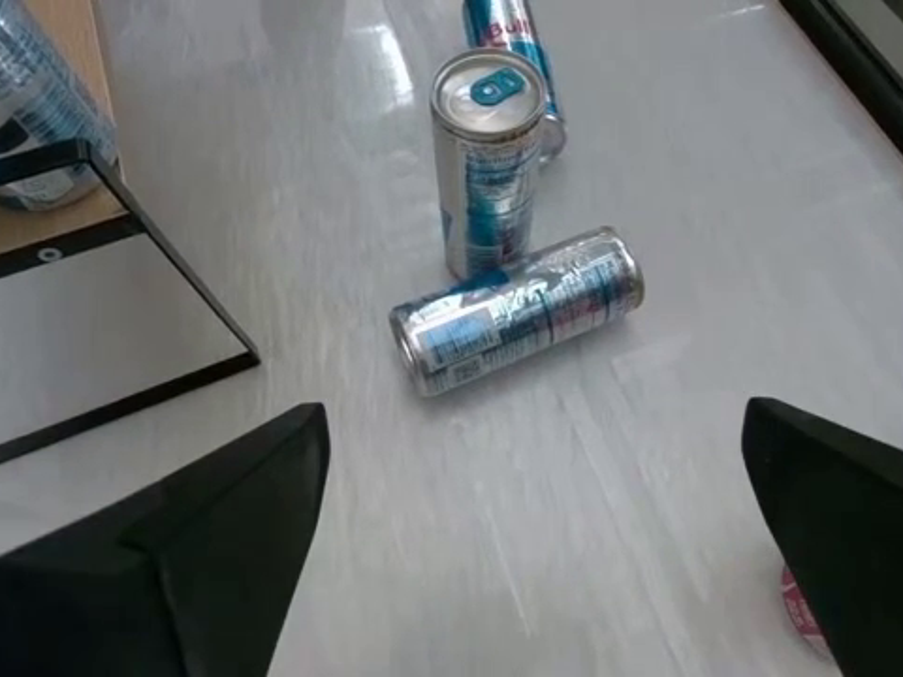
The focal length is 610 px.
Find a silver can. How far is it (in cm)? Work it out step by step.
Location: (518, 311)
Opposite edges: (403, 356), (637, 264)
Size in pixels = sqrt((637 - 403)^2 + (356 - 264)^2) = 251 px
Actual size: about 13.5 cm
Distance from the camera = focal length * actual size / size in pixels = 610 * 13.5 / 251 = 32.8 cm
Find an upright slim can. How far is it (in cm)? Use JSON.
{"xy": [490, 158], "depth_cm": 27.4}
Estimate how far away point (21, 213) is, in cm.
22.4
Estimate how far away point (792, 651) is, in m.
0.293
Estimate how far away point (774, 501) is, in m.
0.099
